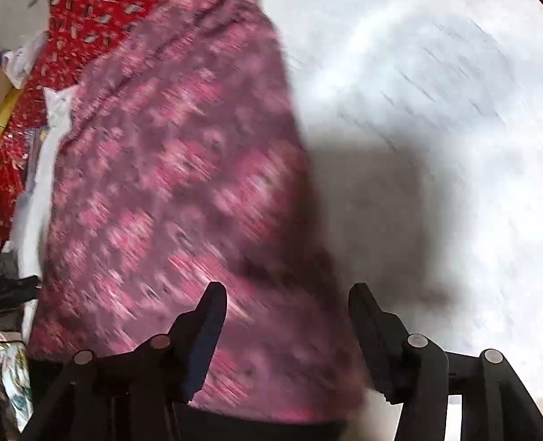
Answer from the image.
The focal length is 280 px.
- How far off is pixel x=182, y=283 from whoever took this picture?
a) 9.2 cm b) 18.9 cm c) 13.2 cm d) 6.4 cm
- b) 18.9 cm
- Give me the range from the camera to pixel x=273, y=195.
a) 15.0 cm b) 26.7 cm c) 8.5 cm d) 47.4 cm
- a) 15.0 cm
- Pick the nearer of pixel x=247, y=43 and pixel x=268, y=366.
a) pixel x=268, y=366 b) pixel x=247, y=43
- a) pixel x=268, y=366
- What depth would a depth sensor at the camera report for pixel x=298, y=342?
a) 26.1 cm b) 7.5 cm c) 48.7 cm d) 14.0 cm
- d) 14.0 cm
- What distance separates pixel x=159, y=274 from the camera?
a) 6.3 cm b) 3.5 cm c) 11.4 cm d) 20.4 cm
- d) 20.4 cm
- So how far away from us is pixel x=102, y=39 in this picture?
a) 48.6 cm b) 10.4 cm c) 22.5 cm
- a) 48.6 cm
